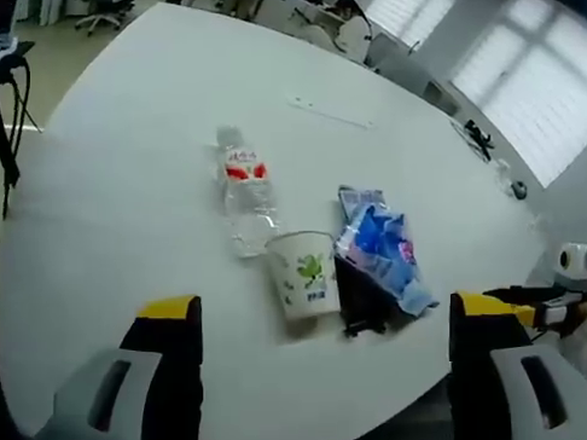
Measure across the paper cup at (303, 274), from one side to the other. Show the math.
Real size ≈ 6.1 cm
Opposite edges: (273, 279), (335, 269)
Size in pixels = √((335 - 273)² + (279 - 269)²) = 63 px
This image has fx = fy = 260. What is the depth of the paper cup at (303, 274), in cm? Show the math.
Distance from the camera = focal length × real size / size in pixels = 260 × 6.1 / 63 = 25.2 cm
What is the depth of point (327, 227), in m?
0.363
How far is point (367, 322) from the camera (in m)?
0.273
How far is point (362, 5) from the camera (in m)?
4.137
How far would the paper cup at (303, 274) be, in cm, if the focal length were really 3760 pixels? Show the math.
Distance from the camera = focal length × real size / size in pixels = 3760 × 6.1 / 63 = 364.1 cm
